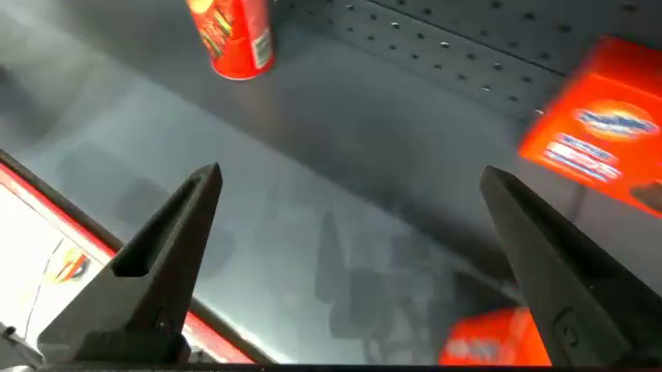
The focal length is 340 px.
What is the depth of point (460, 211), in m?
0.29
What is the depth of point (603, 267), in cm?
7.8
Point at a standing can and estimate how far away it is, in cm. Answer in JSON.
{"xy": [233, 37], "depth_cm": 30.0}
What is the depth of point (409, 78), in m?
0.35
